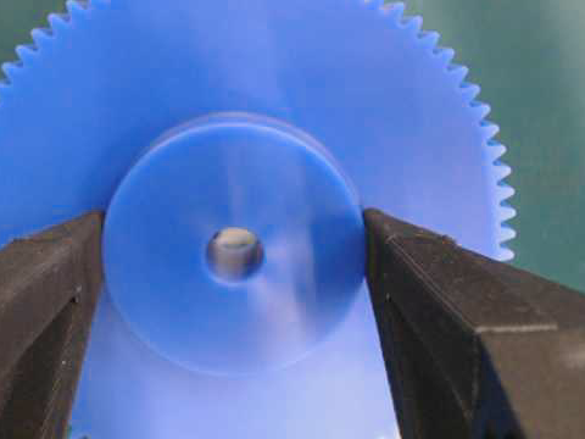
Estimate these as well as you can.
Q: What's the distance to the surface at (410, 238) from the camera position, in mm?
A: 142
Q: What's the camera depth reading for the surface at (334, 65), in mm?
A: 170
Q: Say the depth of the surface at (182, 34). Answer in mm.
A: 168
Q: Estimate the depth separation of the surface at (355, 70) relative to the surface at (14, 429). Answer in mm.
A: 47
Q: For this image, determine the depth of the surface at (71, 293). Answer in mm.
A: 147
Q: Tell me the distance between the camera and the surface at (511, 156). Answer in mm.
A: 242
